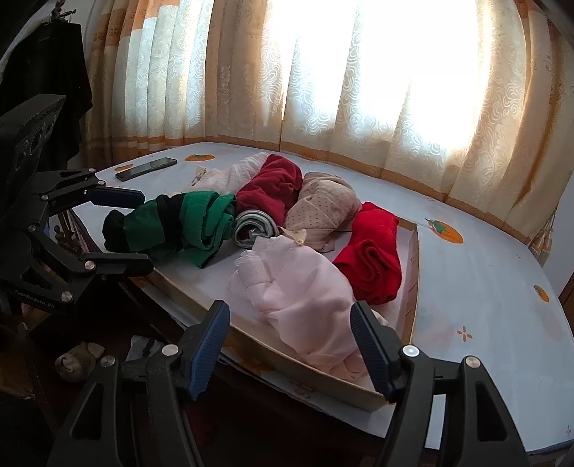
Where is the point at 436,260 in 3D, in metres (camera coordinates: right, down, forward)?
(0.201, 0.034, 0.262)

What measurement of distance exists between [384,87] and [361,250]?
0.47 meters

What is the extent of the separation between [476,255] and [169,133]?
1.01 metres

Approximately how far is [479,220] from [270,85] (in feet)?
2.19

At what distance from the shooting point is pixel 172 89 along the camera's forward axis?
664 mm

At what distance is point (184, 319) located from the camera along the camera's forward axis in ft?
0.51

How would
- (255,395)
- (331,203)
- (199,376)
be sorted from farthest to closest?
1. (331,203)
2. (255,395)
3. (199,376)

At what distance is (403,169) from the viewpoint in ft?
1.67

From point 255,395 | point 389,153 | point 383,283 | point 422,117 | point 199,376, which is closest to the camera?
point 199,376

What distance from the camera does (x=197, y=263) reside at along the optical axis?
0.689 feet

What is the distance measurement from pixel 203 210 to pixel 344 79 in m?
0.50

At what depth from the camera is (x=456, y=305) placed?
0.19 meters

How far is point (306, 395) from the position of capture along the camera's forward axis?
0.12m

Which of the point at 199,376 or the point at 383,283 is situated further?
the point at 383,283

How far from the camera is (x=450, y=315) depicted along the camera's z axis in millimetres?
181

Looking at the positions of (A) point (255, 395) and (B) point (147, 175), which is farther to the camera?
(B) point (147, 175)

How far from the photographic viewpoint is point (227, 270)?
21.4 cm

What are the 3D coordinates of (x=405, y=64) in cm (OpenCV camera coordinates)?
(27.2, -39.5, 37.3)

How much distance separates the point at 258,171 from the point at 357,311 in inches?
9.91

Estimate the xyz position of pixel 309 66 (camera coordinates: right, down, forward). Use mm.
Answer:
(58, -438, 486)

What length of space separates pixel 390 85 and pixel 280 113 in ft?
1.05

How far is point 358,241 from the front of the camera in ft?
0.68
